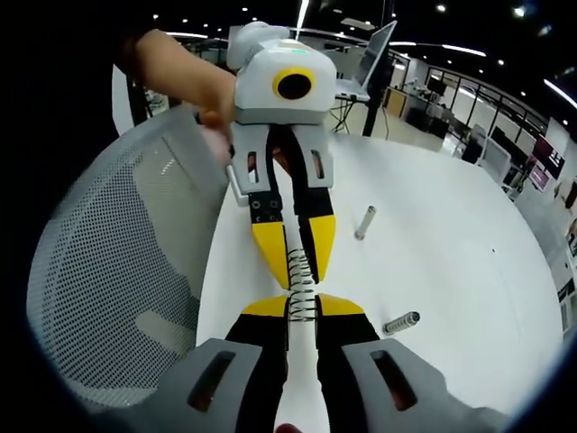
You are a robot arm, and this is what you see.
### Which of these is closer to the viewer: the spot at pixel (337, 170) or the spot at pixel (179, 132)?
The spot at pixel (179, 132)

### the camera and the spot at pixel (410, 273) less than 0.15 m apart?
No

### Tell me how far into the scene the spot at pixel (279, 305) sits, measured from the camera.
~0.093 m

